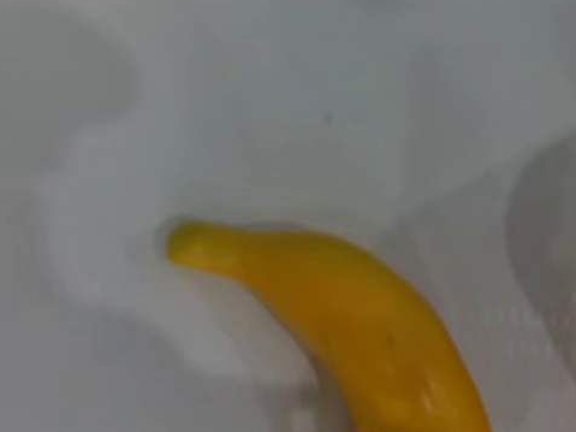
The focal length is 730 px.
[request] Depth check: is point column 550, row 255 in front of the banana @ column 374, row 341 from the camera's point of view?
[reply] No
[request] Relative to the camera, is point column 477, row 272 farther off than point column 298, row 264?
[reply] Yes
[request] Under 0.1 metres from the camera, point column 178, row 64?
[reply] No
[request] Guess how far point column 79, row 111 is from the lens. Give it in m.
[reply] 0.25
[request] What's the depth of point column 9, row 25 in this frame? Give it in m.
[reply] 0.25
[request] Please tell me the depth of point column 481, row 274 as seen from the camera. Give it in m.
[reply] 0.27
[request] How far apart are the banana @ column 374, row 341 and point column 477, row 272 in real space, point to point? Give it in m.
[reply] 0.07
